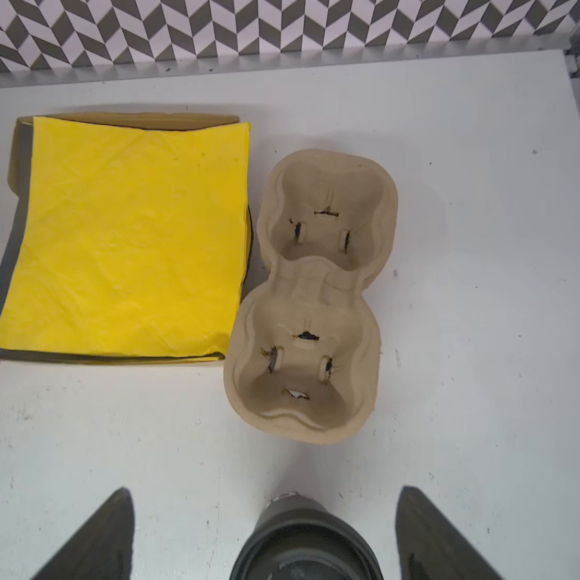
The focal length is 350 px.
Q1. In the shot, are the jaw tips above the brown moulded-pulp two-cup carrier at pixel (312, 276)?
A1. no

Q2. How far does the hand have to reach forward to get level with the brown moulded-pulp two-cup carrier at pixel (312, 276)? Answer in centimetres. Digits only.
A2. 18.4

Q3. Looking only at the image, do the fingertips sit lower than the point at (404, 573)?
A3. no

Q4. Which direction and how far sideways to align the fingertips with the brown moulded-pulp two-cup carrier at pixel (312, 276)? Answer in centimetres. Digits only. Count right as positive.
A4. +4.9

